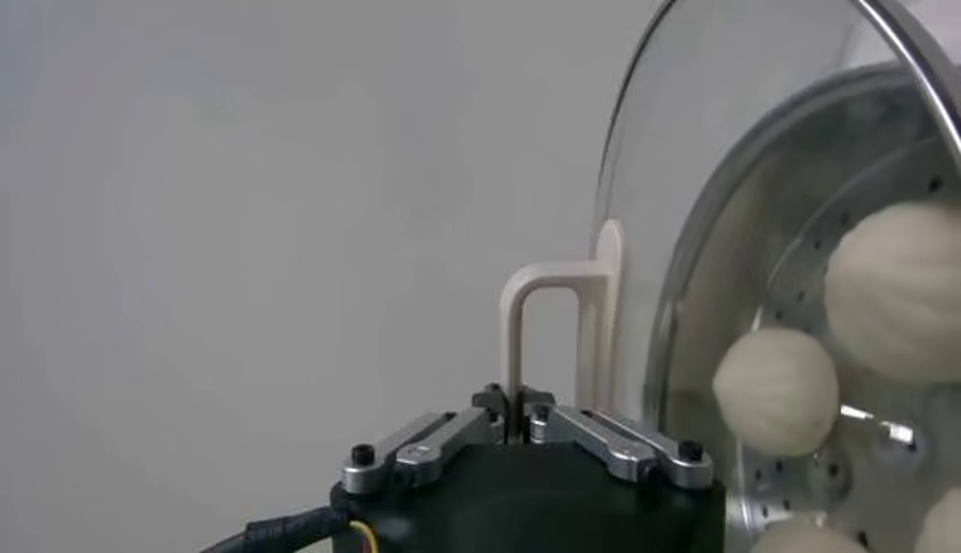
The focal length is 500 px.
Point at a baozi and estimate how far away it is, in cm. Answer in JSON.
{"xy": [777, 391], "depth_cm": 28.6}
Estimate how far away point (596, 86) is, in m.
0.52
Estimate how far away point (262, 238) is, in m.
0.58
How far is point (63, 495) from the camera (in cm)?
62.8
